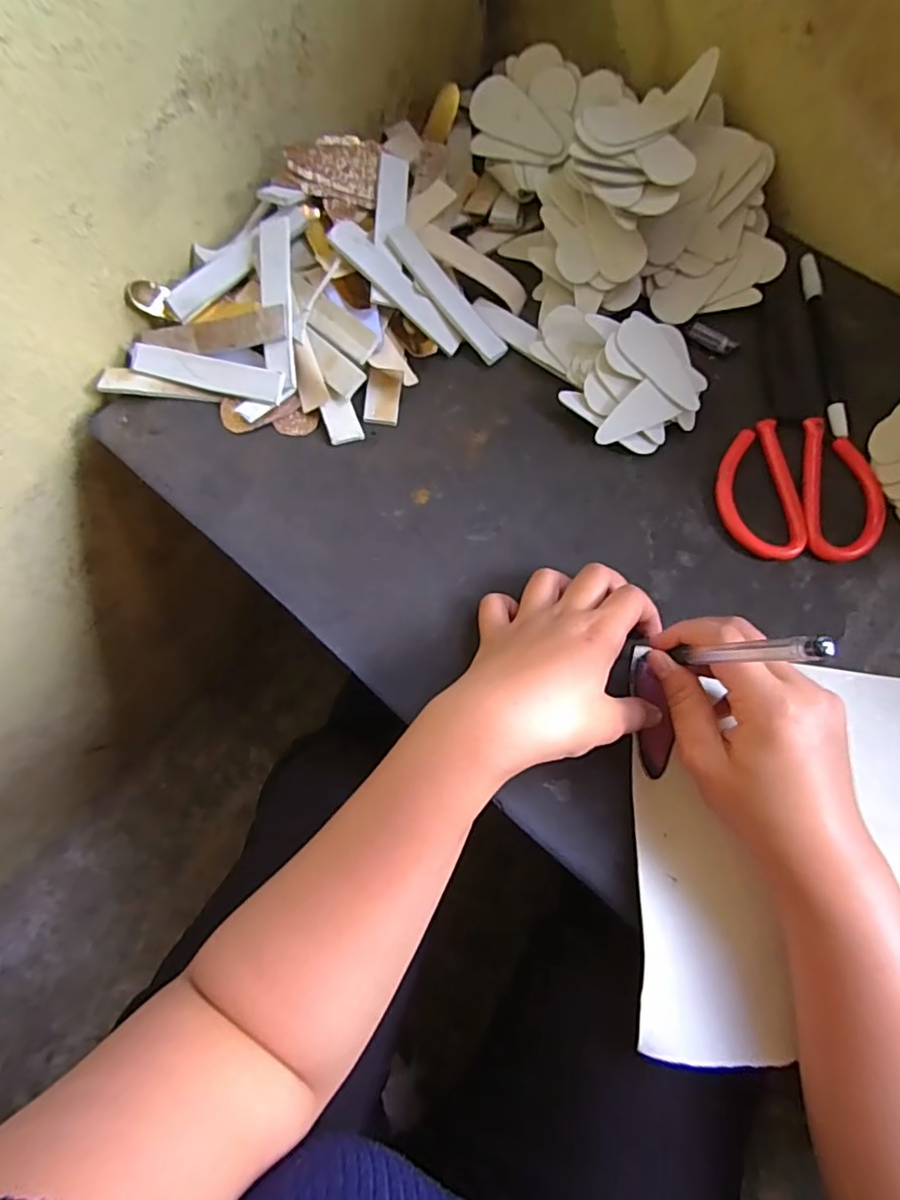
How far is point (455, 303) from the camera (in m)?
0.389
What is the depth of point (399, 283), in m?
0.387
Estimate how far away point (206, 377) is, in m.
0.374
